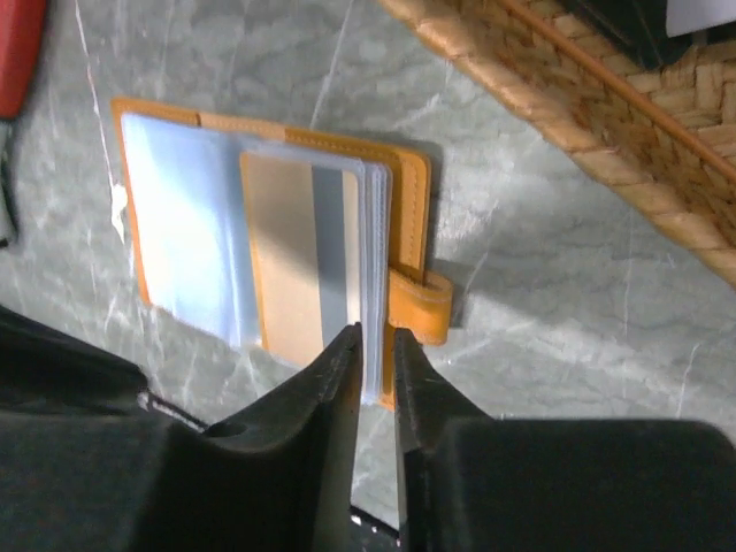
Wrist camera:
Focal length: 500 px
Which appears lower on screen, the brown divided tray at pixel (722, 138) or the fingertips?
The fingertips.
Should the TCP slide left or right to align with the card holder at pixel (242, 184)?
Left.
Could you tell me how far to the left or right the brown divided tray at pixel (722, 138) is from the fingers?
Right 3.2 in.
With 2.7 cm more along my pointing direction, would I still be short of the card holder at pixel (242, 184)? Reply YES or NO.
YES.
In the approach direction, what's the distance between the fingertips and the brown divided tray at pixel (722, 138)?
0.6 in.
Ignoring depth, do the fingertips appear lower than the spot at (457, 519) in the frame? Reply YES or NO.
NO.
